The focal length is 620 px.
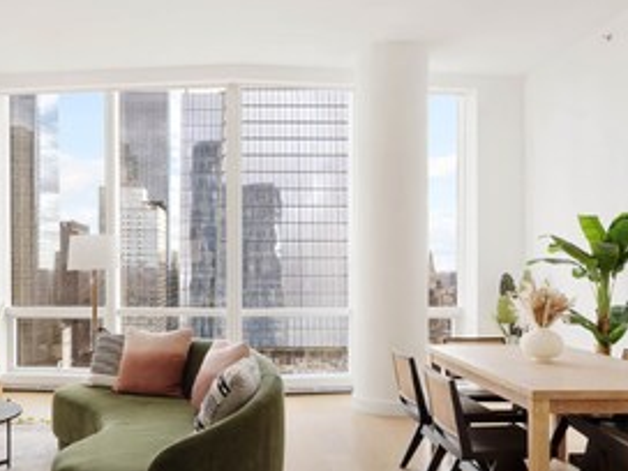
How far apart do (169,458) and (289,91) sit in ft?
15.4

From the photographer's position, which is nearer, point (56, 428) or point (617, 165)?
point (56, 428)

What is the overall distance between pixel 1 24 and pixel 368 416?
448 cm

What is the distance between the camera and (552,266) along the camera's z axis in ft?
20.6

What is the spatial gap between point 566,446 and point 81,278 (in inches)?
183

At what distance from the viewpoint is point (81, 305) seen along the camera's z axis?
6193 millimetres

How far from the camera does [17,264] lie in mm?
6228

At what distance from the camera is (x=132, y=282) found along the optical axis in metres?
6.24

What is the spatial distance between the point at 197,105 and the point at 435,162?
258 cm

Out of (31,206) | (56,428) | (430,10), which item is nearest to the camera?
(56,428)

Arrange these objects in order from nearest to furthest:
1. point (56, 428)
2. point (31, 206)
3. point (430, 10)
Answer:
point (56, 428), point (430, 10), point (31, 206)

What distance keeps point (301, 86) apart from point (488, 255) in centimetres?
257

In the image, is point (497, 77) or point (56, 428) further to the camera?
point (497, 77)

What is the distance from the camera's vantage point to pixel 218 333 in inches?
247

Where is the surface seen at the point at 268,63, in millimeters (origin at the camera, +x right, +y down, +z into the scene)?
(-479, -1663, 6103)

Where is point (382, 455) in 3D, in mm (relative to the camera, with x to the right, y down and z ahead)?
(448, 1548, 4349)

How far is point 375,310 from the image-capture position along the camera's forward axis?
5558 millimetres

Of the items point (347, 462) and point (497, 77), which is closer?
point (347, 462)

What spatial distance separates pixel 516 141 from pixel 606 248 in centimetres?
234

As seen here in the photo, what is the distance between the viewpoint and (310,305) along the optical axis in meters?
6.43

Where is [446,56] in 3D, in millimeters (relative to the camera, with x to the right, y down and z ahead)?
(1187, -1653, 6056)

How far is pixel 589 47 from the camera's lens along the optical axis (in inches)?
221

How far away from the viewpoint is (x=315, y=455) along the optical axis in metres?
4.29
